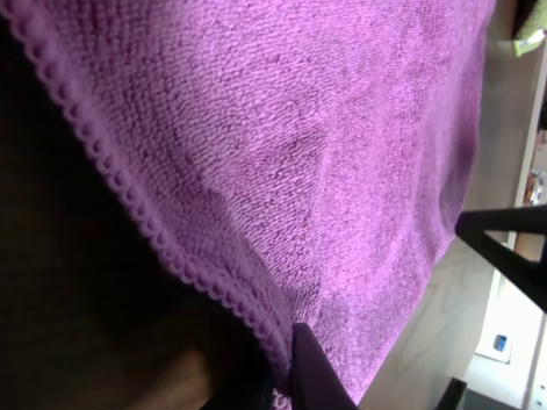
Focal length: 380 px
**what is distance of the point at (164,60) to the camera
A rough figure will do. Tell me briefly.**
Looks like 3 in.

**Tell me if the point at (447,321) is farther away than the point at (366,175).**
yes

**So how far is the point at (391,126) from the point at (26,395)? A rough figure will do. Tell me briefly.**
About 6 in, straight-line.

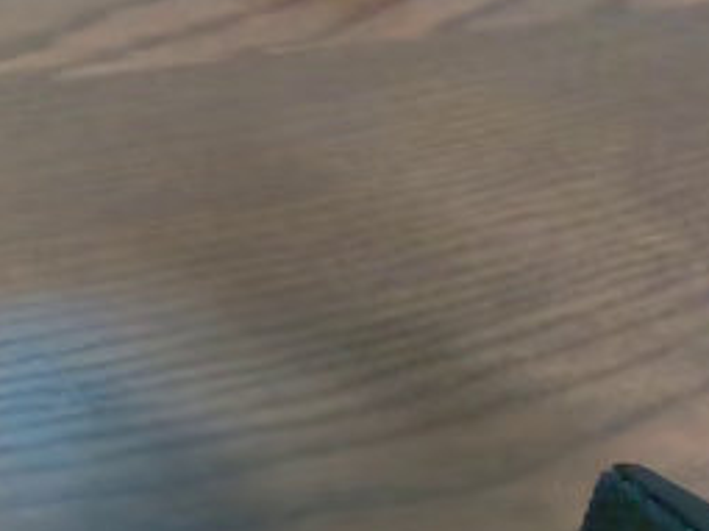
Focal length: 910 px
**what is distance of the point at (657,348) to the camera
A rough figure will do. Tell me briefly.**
Looks like 11 in.

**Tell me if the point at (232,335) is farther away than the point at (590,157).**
no

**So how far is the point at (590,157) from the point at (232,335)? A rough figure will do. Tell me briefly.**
About 6 in, straight-line.

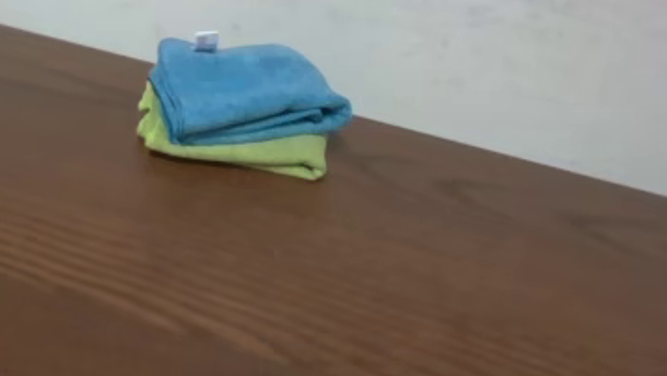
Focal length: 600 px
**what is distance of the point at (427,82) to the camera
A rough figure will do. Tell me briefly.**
Looks like 25 in.

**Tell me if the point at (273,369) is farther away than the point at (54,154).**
no

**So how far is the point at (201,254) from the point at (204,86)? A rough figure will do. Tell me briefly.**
About 6 in, straight-line.

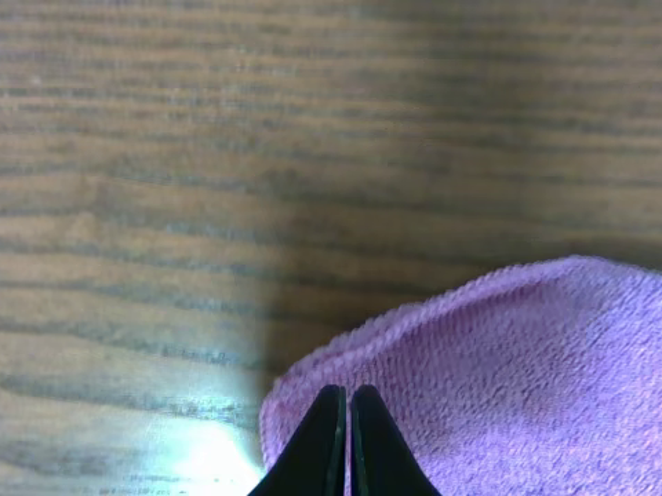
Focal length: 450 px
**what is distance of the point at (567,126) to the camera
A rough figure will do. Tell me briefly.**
Looks like 5 in.

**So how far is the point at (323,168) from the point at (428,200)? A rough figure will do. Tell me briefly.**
About 1 in, straight-line.

